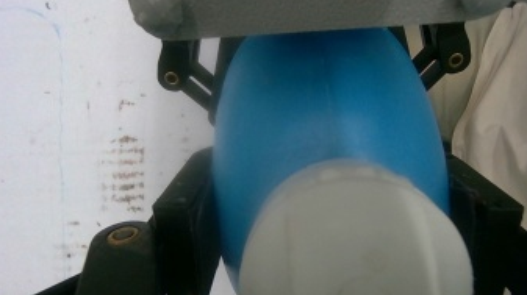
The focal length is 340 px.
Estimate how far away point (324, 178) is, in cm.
6.1
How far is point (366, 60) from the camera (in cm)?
7.9
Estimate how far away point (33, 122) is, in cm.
31.4
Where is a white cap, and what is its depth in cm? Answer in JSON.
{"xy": [355, 261], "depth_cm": 5.2}
